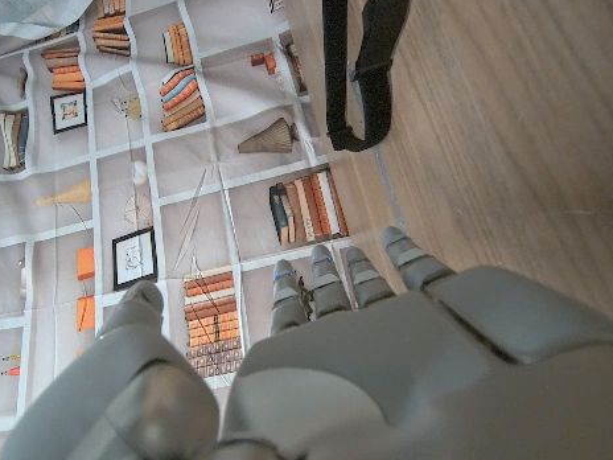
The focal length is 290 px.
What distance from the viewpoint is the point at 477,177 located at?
18.6cm

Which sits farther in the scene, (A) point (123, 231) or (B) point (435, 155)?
(A) point (123, 231)

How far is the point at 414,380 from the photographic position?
0.058m

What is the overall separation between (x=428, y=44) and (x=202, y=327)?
0.523m

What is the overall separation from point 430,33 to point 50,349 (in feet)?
2.482

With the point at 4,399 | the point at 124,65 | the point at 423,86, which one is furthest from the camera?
the point at 124,65

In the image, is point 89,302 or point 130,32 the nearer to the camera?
point 89,302

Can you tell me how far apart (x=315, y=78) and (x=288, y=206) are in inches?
8.90

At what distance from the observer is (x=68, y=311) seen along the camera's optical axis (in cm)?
55.4

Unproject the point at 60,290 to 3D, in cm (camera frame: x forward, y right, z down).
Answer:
(56.7, -52.1, 11.7)

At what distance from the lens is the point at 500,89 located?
0.511 feet

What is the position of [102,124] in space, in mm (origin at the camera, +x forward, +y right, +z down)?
(677, -499, -235)

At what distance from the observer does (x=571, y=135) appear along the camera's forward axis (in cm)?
12.8

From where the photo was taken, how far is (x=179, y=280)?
568 millimetres

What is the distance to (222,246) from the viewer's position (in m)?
0.586

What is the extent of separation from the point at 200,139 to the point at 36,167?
1.347 feet

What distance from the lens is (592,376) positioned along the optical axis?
2.04 inches
